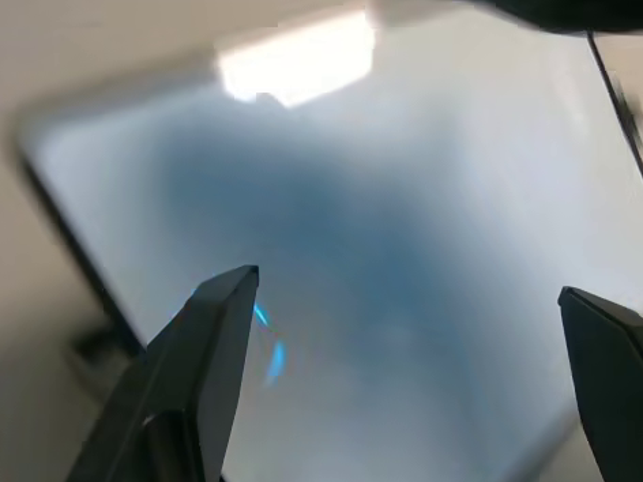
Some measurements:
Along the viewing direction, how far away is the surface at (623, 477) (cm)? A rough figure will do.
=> about 9cm
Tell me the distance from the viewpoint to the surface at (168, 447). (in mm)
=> about 78mm
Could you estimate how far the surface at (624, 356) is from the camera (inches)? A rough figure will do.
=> about 4in
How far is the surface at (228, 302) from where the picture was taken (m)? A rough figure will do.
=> about 0.10m
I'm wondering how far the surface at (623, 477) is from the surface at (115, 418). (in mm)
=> about 83mm
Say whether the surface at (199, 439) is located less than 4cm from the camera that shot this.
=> no
